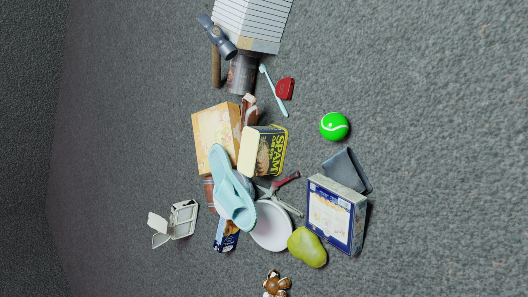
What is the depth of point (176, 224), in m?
1.273
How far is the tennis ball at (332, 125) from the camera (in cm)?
85.6
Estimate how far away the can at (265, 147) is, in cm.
101.3
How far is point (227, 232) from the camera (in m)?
1.163
